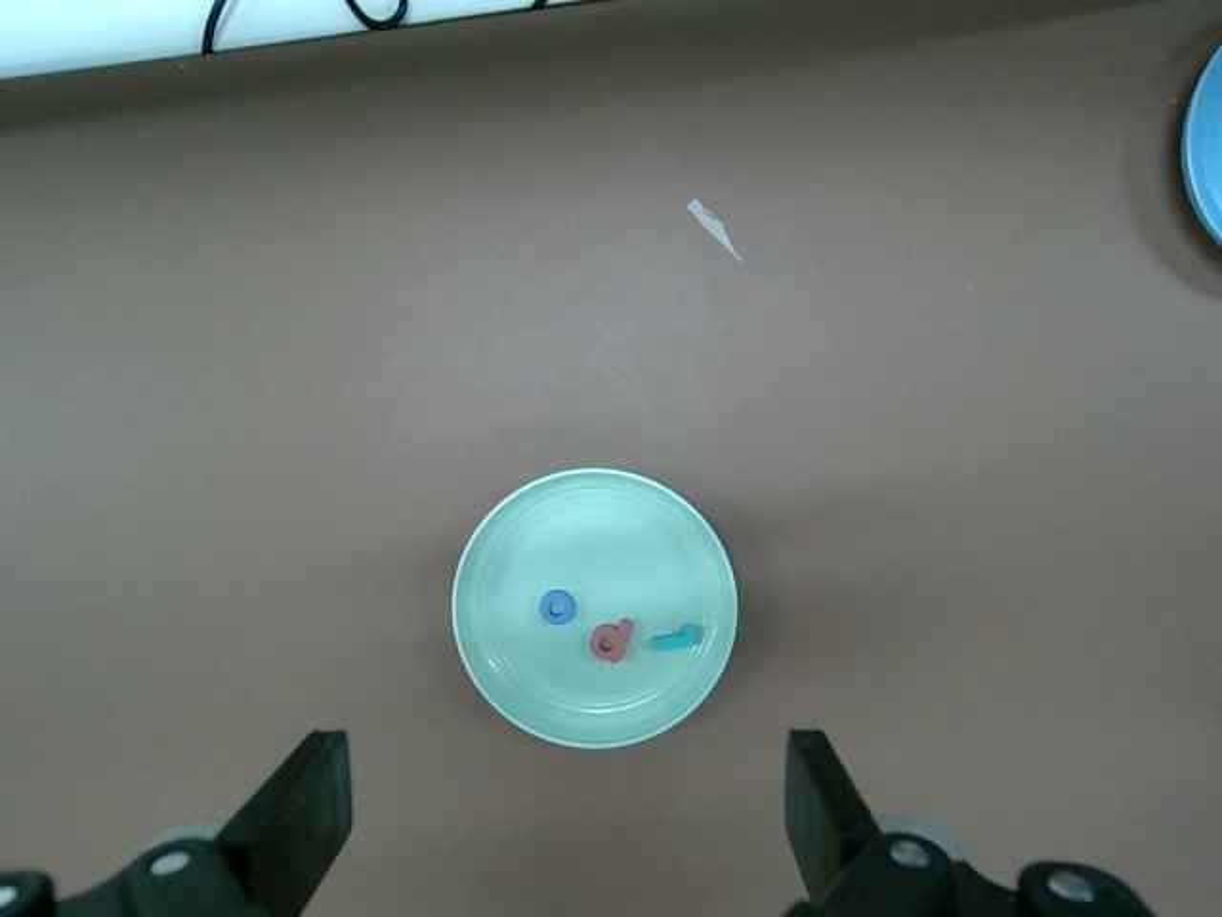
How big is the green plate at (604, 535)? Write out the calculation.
True size: about 19.6 cm
Opposite edges: (453, 608), (736, 608)
Size in pixels = 736 - 453 = 283 px
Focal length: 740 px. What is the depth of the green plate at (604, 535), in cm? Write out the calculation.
Depth = focal length * true size / size in pixels = 740 * 19.6 / 283 = 51.3 cm
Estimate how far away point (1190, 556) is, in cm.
52.8
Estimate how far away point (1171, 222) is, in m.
0.512
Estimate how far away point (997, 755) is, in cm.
54.0
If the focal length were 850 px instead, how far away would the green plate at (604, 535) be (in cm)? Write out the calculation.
Depth = focal length * true size / size in pixels = 850 * 19.6 / 283 = 58.9 cm
